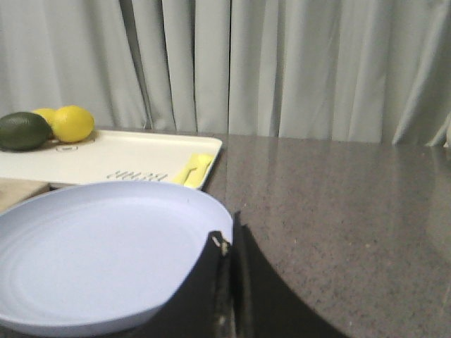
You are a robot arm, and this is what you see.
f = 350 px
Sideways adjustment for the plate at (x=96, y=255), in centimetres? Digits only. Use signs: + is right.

-12.3

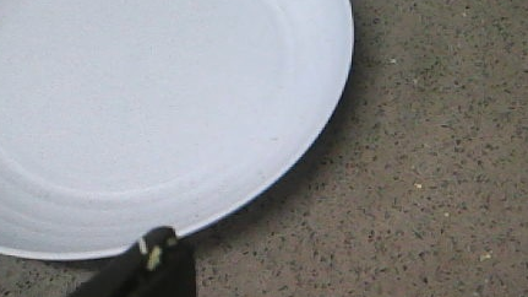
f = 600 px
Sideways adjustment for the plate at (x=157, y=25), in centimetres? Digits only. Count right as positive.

-11.2

